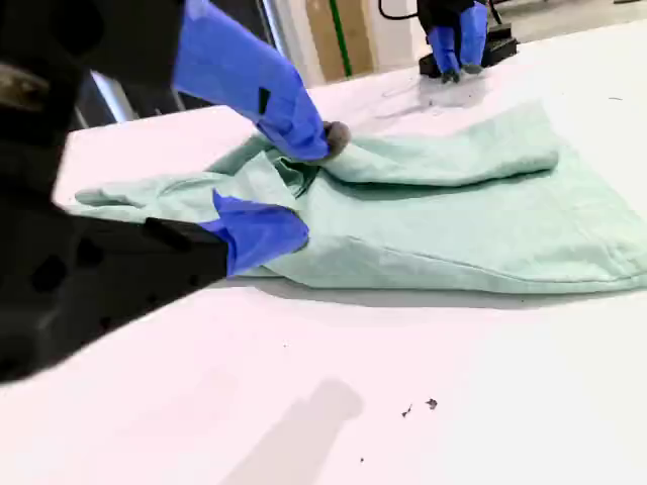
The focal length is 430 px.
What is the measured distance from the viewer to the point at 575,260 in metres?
0.14

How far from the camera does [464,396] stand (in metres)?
0.11

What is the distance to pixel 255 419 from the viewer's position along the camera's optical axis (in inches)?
4.92

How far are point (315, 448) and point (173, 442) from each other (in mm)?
43

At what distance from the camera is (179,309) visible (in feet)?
0.61

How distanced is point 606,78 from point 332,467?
35.2 centimetres

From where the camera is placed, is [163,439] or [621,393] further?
[163,439]

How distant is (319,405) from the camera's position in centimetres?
12.3

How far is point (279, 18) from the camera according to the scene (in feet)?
6.22

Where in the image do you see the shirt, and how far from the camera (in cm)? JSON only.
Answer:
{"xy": [456, 212], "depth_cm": 18.9}

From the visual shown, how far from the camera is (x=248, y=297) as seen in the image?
7.20 inches

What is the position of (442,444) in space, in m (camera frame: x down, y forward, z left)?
(0.055, 0.105, -0.023)

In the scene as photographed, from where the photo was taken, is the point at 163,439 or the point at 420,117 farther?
the point at 420,117

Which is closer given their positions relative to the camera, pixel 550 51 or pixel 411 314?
pixel 411 314

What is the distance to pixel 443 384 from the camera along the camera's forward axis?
0.12 meters

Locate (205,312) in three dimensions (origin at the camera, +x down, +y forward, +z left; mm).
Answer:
(36, 180, 58)

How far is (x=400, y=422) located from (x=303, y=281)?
7.5 centimetres
